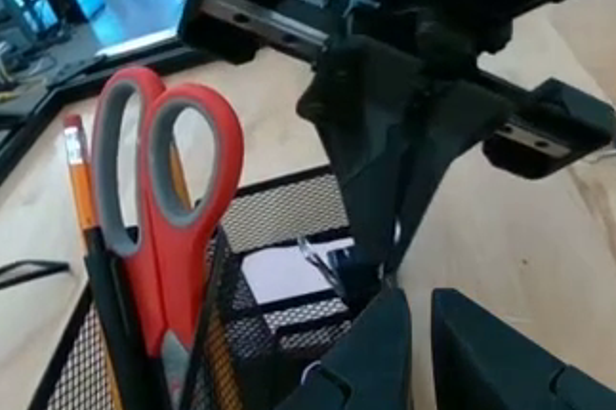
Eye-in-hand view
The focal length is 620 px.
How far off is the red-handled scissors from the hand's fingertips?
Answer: approx. 12.5 centimeters
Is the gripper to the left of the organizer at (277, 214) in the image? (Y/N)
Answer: N
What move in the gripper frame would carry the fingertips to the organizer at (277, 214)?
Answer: 6.3 centimeters to the left, then 9.3 centimeters down, then 28.5 centimeters forward
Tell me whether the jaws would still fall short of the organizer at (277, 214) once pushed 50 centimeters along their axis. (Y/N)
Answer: N
